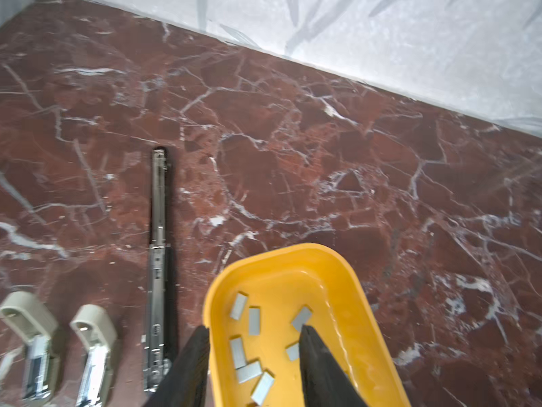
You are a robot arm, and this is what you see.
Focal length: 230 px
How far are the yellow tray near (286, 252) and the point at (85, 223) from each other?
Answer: 273 millimetres
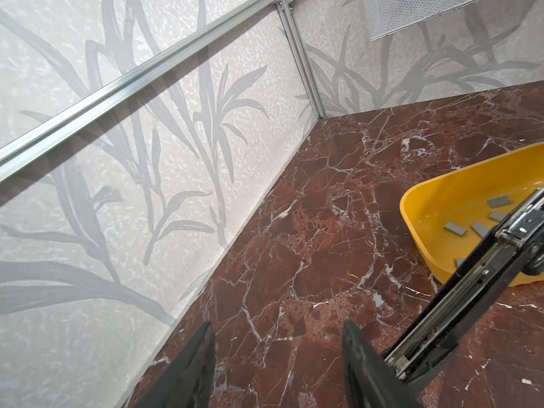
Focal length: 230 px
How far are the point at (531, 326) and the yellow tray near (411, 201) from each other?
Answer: 191 millimetres
